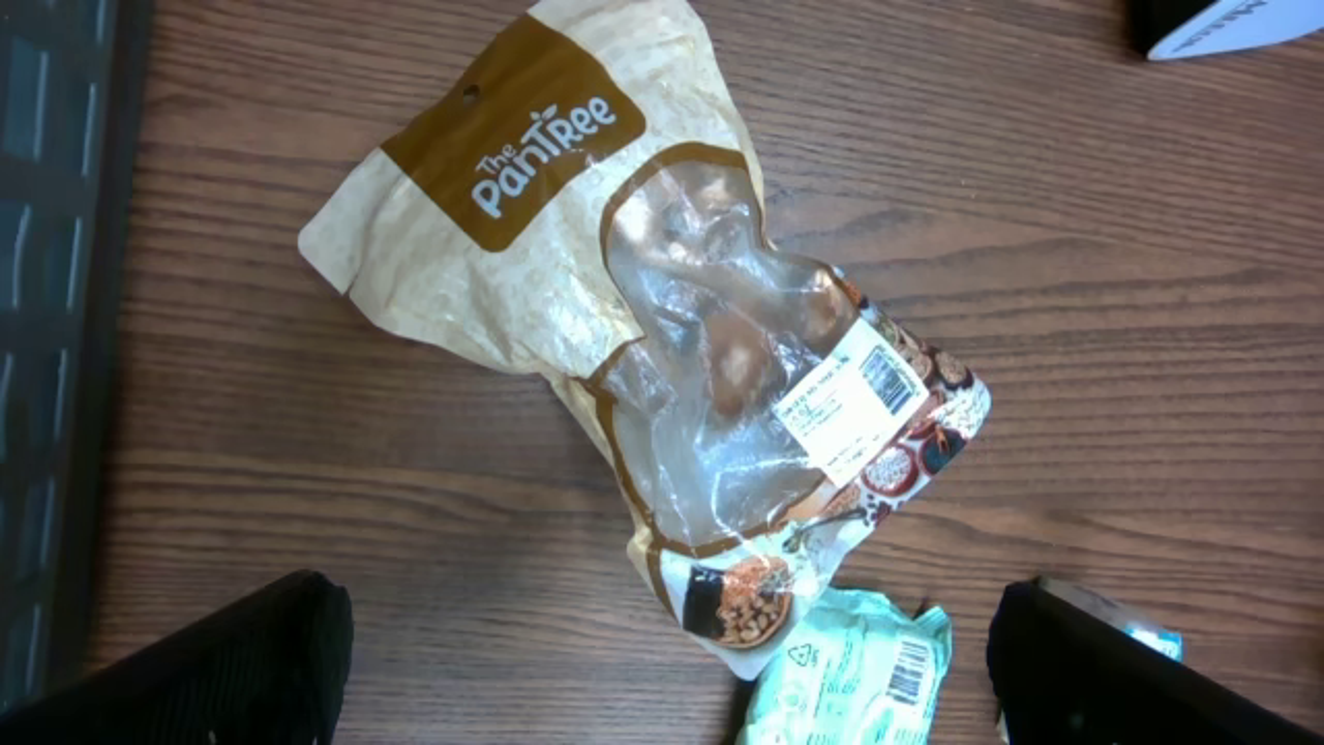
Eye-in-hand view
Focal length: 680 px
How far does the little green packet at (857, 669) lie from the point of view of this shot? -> 10.2 in
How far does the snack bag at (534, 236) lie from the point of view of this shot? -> 7.8 in
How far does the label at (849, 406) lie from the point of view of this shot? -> 9.2 in
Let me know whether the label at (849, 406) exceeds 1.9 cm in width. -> yes
